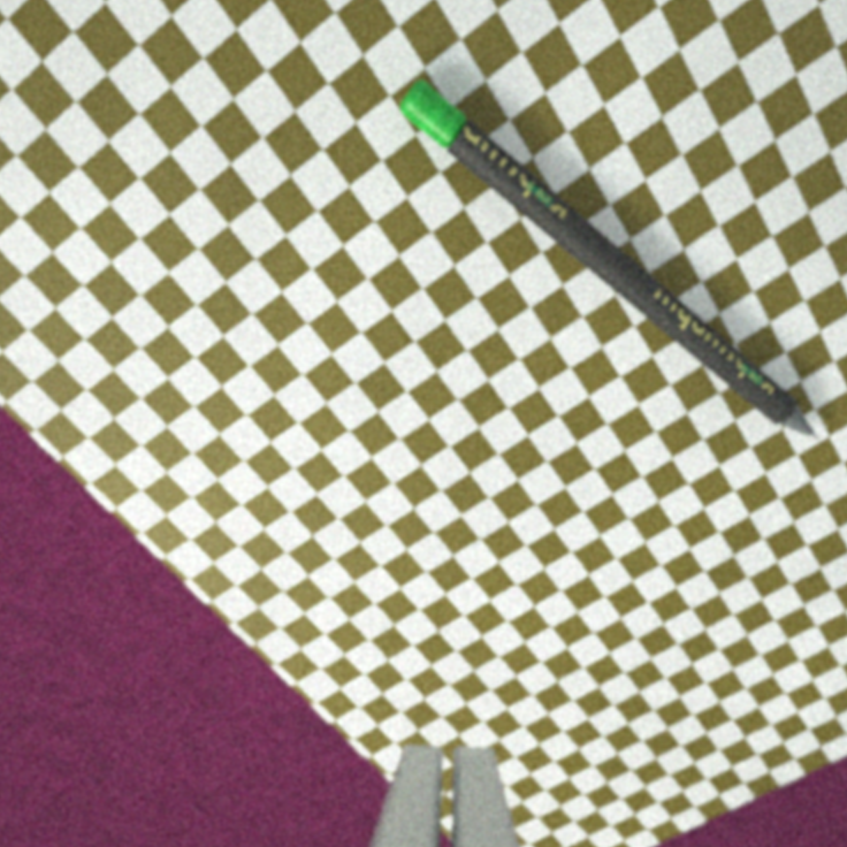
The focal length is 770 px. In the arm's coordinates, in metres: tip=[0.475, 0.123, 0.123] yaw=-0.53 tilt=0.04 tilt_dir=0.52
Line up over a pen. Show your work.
Pen: at (599, 254)
Going straight down, the gripper lands at: (448, 439)
Error right in the picture: about 0.037 m
Error up in the picture: about 0.055 m
Picture right, in the arm's axes = (cos(yaw), sin(yaw)) = (cos(-0.53), sin(-0.53)) = (0.863, -0.506)
Picture up, in the arm's axes = (-sin(yaw), cos(yaw)) = (0.506, 0.863)
Move = error right * picture right + error up * picture up = 0.037 * (0.863, -0.506) + 0.055 * (0.506, 0.863) = (0.060, 0.029) m
Goal = tip + move = (0.475, 0.123) + (0.060, 0.029) = (0.535, 0.152) m
Distance to move = sqrt(0.060^2 + 0.029^2) = 0.067 m
Lined up before moving (within 0.02 m)? 0.067 >= 0.02, so no
